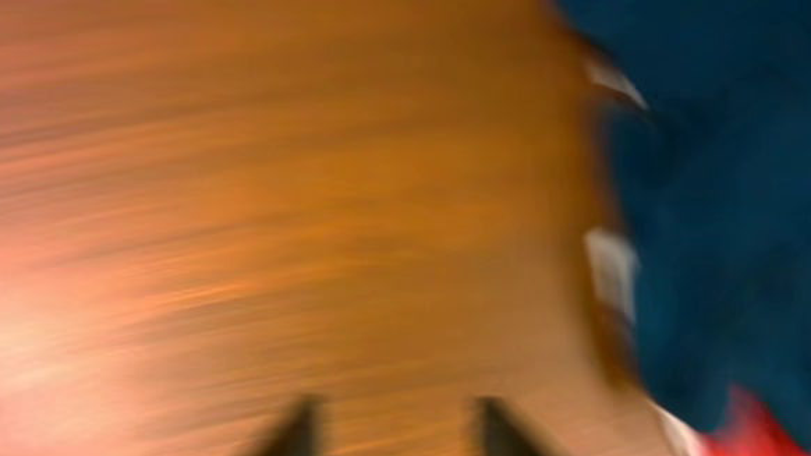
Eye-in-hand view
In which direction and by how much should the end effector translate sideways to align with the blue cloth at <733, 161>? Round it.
24 centimetres to the right.
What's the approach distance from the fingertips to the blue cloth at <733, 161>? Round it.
About 26 centimetres.
